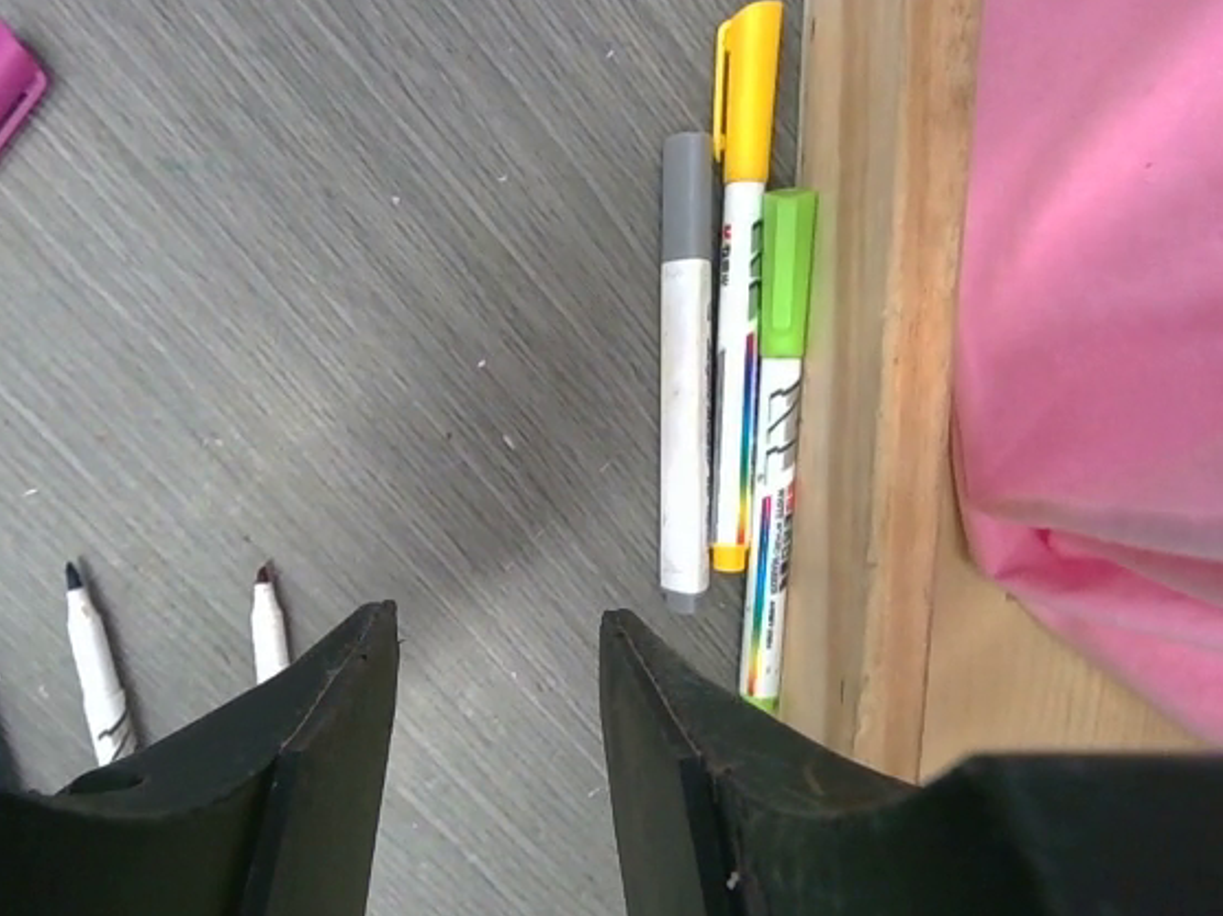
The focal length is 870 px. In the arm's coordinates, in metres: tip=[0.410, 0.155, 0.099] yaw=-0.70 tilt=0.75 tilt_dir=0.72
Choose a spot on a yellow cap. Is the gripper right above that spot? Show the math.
Yellow cap: at (747, 40)
Where the gripper would land: (458, 546)
Gap right in the picture ≈ 0.070 m
Gap up in the picture ≈ 0.125 m
Picture right, in the arm's axes = (cos(yaw), sin(yaw)) = (cos(-0.70), sin(-0.70)) = (0.765, -0.644)
Picture up, in the arm's axes = (-sin(yaw), cos(yaw)) = (0.644, 0.765)
Move = gap right · picture right + gap up · picture up = 0.070 · (0.765, -0.644) + 0.125 · (0.644, 0.765) = (0.134, 0.051) m
Target = tip + move = (0.410, 0.155) + (0.134, 0.051) = (0.544, 0.206) m
Distance to move = √(0.134² + 0.051²) = 0.143 m
Lined up (within 0.02 m)? 0.143 ≥ 0.02, so no
